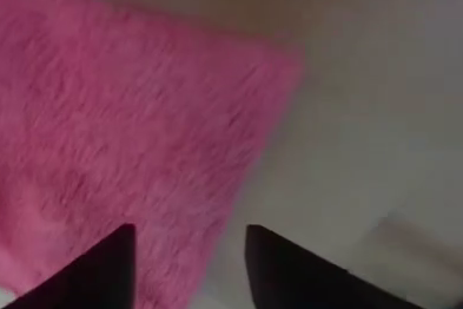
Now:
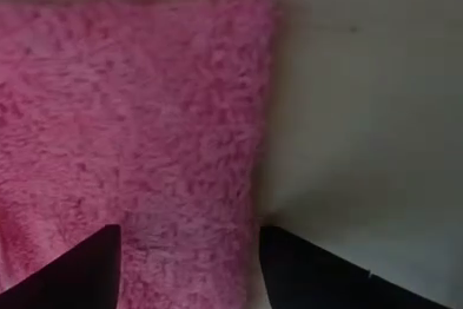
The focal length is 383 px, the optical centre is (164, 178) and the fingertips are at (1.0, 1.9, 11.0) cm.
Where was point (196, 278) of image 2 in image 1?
[182, 252]
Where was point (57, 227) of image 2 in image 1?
[49, 195]
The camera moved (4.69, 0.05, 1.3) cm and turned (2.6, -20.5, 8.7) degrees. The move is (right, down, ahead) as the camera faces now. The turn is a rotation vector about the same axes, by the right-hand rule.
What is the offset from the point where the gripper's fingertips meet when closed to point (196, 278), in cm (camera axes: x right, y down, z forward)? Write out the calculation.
Same point in image 1: (182, 252)
Lens distortion: small
With the camera's turn undone = (182, 252) rotated by (-2.6, 20.5, -8.7) degrees = (343, 263)
Disparity in x = 343 - 196 = 147 px
Pixels from centre = 343 - 164 = 179 px
Depth = (focal length · move right - pixels from centre · move ahead) / disparity = (383 · 4.69 - 179 · 1.3) / 147 = (1796.27 - 232.7) / 147 = 1563.57 / 147 = 10.6 cm
Right of the camera = (x - centre x) · depth / focal length = (196 - 164) · 10.6 / 383 = 0.9 cm
Down from the camera = (y - centre y) · depth / focal length = (278 - 178) · 10.6 / 383 = 2.8 cm
Offset = (right, down, depth) - fingertips = (0.9, 2.8, 10.6) - (1.0, 1.9, 11.0) = (-0.1, 0.9, -0.4) cm
Would the fingertips close on that exact spot? yes
